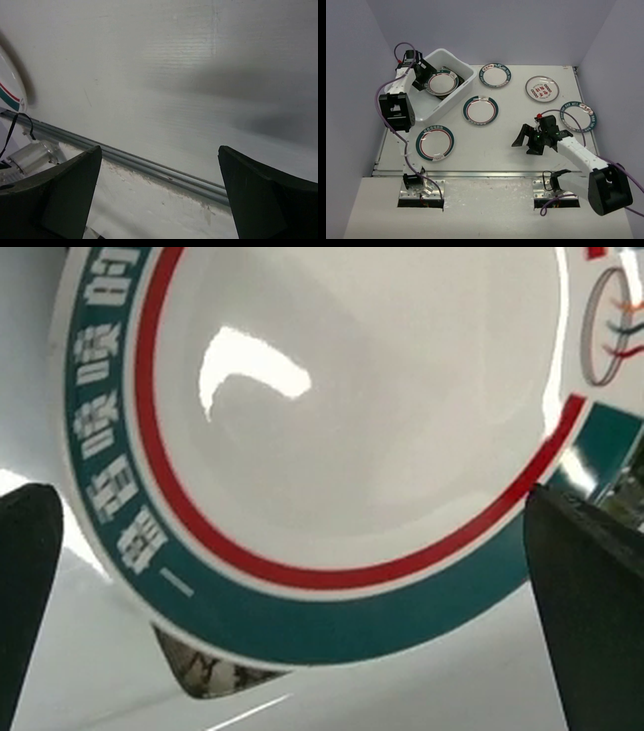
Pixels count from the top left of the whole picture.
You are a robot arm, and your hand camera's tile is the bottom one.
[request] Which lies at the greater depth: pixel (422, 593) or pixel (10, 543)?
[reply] Pixel (422, 593)
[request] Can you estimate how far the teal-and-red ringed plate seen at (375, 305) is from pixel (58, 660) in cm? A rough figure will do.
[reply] 15 cm
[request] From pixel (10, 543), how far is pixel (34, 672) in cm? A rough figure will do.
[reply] 14 cm
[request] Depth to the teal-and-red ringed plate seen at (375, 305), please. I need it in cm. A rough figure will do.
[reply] 22 cm
